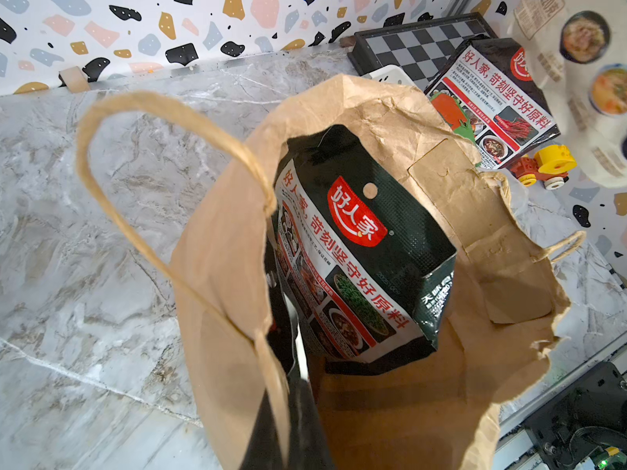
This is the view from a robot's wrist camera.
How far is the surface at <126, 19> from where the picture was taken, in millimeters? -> About 406mm
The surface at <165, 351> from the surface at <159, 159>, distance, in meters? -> About 0.276m
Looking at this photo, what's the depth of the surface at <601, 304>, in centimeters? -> About 52.0cm
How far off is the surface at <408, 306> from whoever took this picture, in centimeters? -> About 16.5cm
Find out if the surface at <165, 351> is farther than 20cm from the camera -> Yes
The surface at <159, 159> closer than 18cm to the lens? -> No
